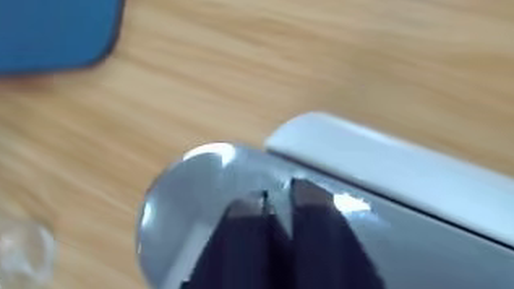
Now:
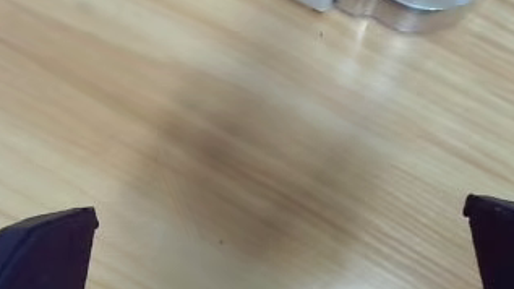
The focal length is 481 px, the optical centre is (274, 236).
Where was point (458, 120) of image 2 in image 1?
out of view
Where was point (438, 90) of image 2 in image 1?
out of view
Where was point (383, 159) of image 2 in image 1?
out of view
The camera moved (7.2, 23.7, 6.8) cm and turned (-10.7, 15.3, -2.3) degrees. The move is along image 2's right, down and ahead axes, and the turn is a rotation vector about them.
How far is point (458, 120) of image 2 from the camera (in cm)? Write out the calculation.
In image 1: out of view, so can't triangulate
Depth by eye ≈ 25.3 cm
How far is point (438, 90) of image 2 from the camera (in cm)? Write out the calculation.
In image 1: out of view, so can't triangulate
Depth by eye ≈ 25.4 cm
